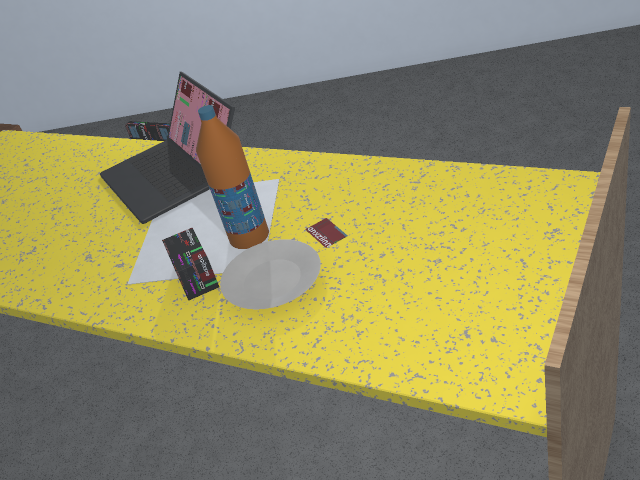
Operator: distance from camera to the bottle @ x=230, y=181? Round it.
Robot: Roughly 147 cm.
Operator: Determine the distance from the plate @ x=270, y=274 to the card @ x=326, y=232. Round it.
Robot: Roughly 16 cm.
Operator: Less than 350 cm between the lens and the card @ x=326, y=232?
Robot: Yes.
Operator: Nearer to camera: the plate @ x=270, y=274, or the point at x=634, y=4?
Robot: The plate @ x=270, y=274.
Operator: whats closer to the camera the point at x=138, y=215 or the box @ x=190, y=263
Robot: The box @ x=190, y=263.
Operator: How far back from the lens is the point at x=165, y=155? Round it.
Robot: Roughly 194 cm.
